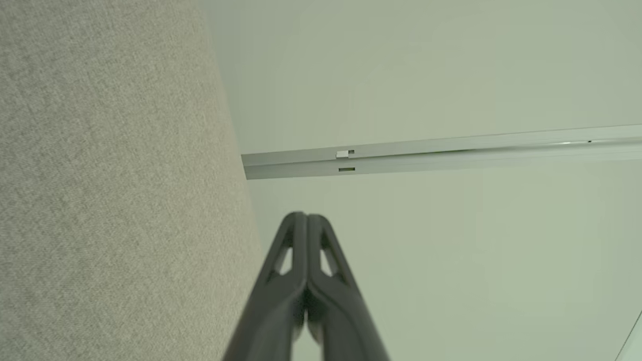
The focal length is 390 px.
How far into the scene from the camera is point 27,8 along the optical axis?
0.148 meters

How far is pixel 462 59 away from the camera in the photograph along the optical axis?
0.695 meters

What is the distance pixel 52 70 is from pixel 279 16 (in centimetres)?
53.7

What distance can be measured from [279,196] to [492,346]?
72.3 cm

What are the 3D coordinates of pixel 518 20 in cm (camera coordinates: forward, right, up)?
(66.8, 32.3, 26.1)

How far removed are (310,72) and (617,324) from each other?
1.000m

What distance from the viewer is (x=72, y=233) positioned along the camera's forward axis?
0.534 feet

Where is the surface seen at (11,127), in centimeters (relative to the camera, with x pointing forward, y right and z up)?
(13.7, -11.6, 2.1)

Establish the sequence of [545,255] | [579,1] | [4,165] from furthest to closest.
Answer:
[545,255]
[579,1]
[4,165]

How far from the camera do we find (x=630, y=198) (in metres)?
0.813

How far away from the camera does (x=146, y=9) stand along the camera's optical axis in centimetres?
24.1

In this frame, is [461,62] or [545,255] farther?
[545,255]

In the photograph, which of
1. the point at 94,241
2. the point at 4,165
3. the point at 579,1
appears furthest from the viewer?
the point at 579,1

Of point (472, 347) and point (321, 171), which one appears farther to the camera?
point (472, 347)

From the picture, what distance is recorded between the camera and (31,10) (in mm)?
149

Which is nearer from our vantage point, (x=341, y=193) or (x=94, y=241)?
(x=94, y=241)

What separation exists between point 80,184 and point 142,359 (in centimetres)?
10.6

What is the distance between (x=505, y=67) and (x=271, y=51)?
1.330 ft

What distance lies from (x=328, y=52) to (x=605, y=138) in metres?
0.548

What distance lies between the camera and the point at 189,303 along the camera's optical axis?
10.44 inches

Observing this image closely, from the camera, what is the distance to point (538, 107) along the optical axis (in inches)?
28.90

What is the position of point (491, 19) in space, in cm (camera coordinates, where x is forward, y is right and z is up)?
(66.5, 27.8, 26.2)

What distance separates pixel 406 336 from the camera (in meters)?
1.047
